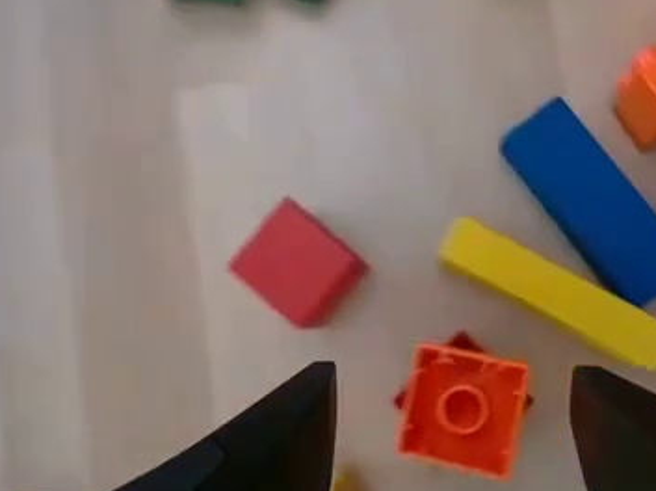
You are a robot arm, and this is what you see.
Given the small orange brick at pixel (463, 410), is the yellow bar at pixel (554, 292) down or up from it in the picture?
[A] up
[B] down
-> [A] up
Name the horizontal side of the yellow bar at pixel (554, 292), as seen in the picture, where the gripper is.
[A] right
[B] left
-> [B] left
Please state how far the blue bar at pixel (591, 198) has to travel left/right, up/down and forward/back, in directions relative to the camera, to get to the yellow bar at pixel (554, 292).
[A] left by 16 millimeters; up by 31 millimeters; back by 12 millimeters
[B] left by 16 millimeters; down by 31 millimeters; back by 12 millimeters
-> [B] left by 16 millimeters; down by 31 millimeters; back by 12 millimeters
